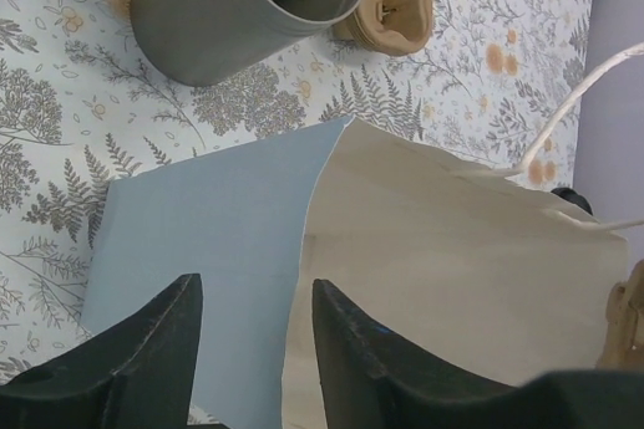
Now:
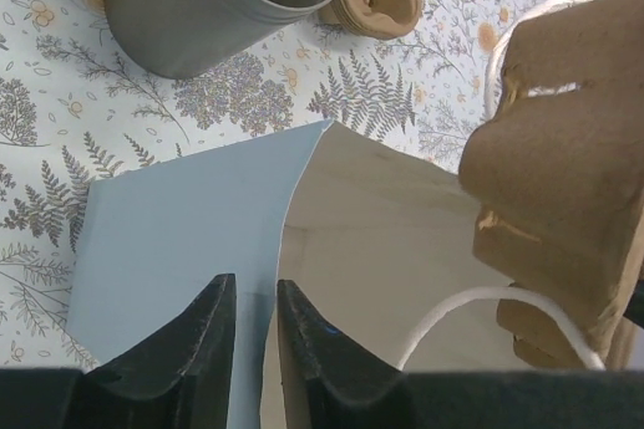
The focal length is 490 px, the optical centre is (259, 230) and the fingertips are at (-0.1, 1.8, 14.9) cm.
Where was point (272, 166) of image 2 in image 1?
[295, 161]
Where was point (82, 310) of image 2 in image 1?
[97, 304]
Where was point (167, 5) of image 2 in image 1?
[192, 15]
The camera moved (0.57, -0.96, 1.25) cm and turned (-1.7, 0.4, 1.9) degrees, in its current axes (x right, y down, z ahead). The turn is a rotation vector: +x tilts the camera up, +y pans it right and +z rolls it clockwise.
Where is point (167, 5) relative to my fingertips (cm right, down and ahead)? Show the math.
Match in image 1: (192, 15)
Lens distortion: small
Corrected for the turn = (192, 15) rotated by (1.7, -0.4, -1.9) degrees = (180, 0)
Parallax in x = 180 - 167 = 13 px
Pixels from centre = 180 - 259 = -79 px
Depth = (focal length * move right - pixels from centre * move ahead) / parallax = (490 * 0.57 - (-79) * 1.25) / 13 = (279.3 - (-98.75)) / 13 = 378.05 / 13 = 29.1 cm
Right of the camera = (x - centre x) * depth / focal length = (167 - 259) * 29.1 / 490 = -5.5 cm
Down from the camera = (y - centre y) * depth / focal length = (5 - 230) * 29.1 / 490 = -13.4 cm
From the fingertips = (right, down, depth) - fingertips = (-5.5, -13.4, 29.1) - (-0.1, 1.8, 14.9) = (-5.4, -15.2, 14.2) cm
If I closed now, would that point be between the fingertips? no
